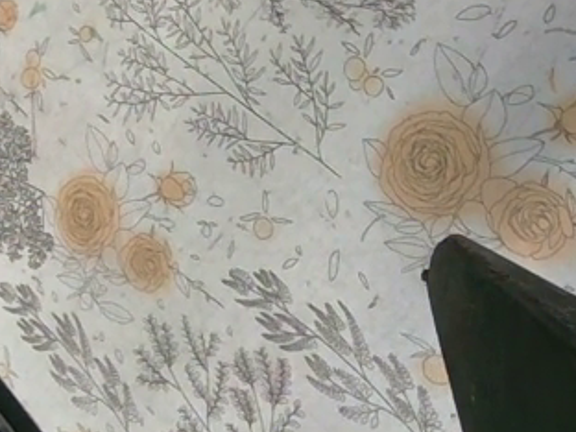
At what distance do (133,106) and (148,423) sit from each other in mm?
149

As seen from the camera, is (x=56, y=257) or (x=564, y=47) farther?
(x=56, y=257)

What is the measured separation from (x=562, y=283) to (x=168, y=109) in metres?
0.179

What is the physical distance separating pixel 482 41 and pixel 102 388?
237 millimetres

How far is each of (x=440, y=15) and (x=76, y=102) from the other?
0.594 ft

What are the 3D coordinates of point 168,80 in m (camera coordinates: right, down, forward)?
(-0.055, -0.062, 0.357)

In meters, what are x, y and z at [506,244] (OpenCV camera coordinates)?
(0.078, 0.010, 0.298)

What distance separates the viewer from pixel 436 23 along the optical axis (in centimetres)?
30.2

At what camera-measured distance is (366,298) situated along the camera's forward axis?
0.324 m

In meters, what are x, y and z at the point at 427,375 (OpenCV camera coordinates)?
(0.052, 0.060, 0.315)

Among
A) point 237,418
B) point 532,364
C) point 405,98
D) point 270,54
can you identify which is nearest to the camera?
point 532,364

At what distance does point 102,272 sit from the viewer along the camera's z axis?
0.383 meters

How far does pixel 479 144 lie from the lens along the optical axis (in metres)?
0.299

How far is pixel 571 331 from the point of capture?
3.93 inches

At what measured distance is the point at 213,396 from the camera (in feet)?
1.178

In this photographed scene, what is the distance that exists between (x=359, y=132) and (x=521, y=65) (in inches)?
2.57

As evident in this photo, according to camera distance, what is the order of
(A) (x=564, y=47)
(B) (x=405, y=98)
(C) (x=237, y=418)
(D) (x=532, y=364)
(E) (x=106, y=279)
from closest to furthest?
1. (D) (x=532, y=364)
2. (A) (x=564, y=47)
3. (B) (x=405, y=98)
4. (C) (x=237, y=418)
5. (E) (x=106, y=279)

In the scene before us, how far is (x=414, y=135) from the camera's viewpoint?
0.309m

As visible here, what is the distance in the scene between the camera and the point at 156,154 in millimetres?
363

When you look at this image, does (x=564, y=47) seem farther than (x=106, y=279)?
No

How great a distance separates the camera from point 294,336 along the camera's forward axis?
1.113 feet

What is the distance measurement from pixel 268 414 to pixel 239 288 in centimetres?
5.4

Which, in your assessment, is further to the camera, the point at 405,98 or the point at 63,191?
the point at 63,191
